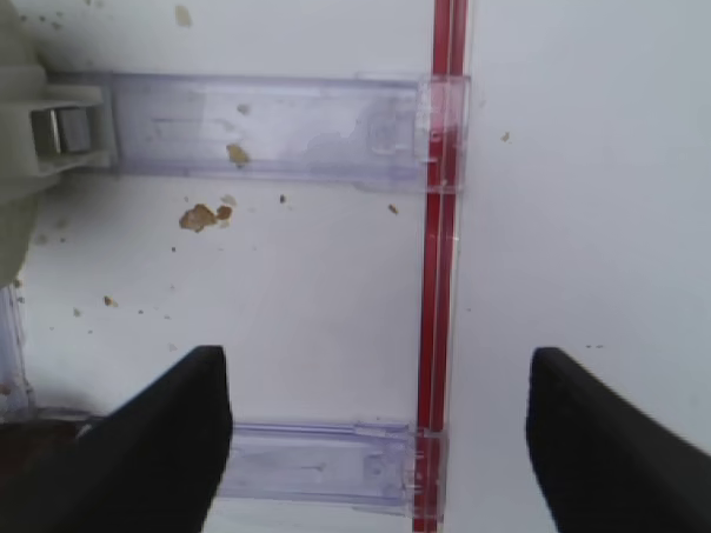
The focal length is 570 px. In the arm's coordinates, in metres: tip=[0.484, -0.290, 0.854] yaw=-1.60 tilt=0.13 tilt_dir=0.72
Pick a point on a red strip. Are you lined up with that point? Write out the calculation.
Red strip: at (444, 204)
Spot straight below the gripper: (400, 258)
Error right in the image ~ 0.015 m
Error up in the image ~ 0.020 m
Image right, in the arm's axes = (cos(yaw), sin(yaw)) = (cos(-1.60), sin(-1.60)) = (-0.029, -1.000)
Image up, in the arm's axes = (-sin(yaw), cos(yaw)) = (1.000, -0.029)
Move = error right * image right + error up * image up = 0.015 * (-0.029, -1.000) + 0.020 * (1.000, -0.029) = (0.020, -0.016) m
Target = tip + move = (0.484, -0.290) + (0.020, -0.016) = (0.504, -0.306) m
Length of the move = sqrt(0.020**2 + (-0.016)**2) = 0.026 m
Lined up (within 0.02 m)? 0.026 >= 0.02, so no
